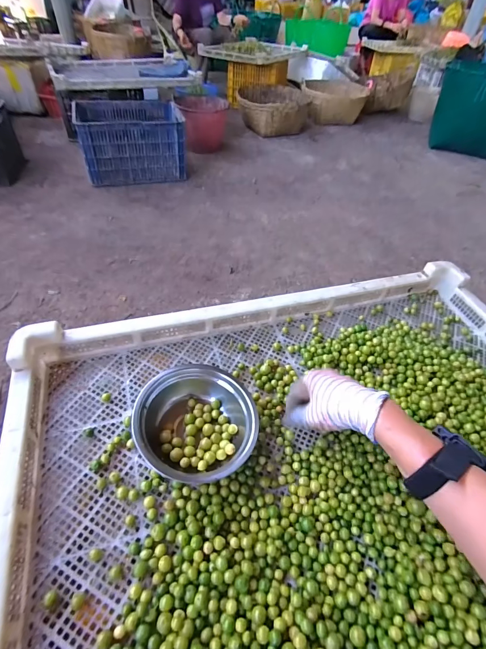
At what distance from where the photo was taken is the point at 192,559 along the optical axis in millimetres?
351

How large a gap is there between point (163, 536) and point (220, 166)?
2.018m

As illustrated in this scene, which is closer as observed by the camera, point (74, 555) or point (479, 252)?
point (74, 555)

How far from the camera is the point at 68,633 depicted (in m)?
0.312

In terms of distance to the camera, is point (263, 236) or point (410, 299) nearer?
point (410, 299)

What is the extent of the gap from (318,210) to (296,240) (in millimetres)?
297

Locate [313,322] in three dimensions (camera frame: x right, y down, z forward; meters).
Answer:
(0.131, -0.004, 0.611)

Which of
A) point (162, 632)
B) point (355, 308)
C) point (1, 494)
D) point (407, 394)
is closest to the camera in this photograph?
point (162, 632)

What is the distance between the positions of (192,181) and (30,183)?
2.652ft

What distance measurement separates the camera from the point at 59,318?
1028 millimetres

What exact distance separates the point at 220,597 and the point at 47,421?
1.007 feet

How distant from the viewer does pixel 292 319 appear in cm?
61.1

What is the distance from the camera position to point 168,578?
34.1 cm

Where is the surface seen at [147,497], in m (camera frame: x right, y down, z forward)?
(-0.113, 0.205, 0.392)

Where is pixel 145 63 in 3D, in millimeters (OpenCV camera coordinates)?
(-641, -1719, 2171)

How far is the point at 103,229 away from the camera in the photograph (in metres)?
1.380

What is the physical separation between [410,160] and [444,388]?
2.255 m

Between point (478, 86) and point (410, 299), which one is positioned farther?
point (478, 86)

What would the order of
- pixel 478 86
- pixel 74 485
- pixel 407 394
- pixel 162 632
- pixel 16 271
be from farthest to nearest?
1. pixel 478 86
2. pixel 16 271
3. pixel 407 394
4. pixel 74 485
5. pixel 162 632

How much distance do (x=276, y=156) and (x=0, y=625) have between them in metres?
2.334

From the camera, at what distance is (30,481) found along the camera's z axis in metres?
0.392

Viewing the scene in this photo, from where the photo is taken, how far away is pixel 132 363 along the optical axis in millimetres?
524

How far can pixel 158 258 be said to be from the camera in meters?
1.275
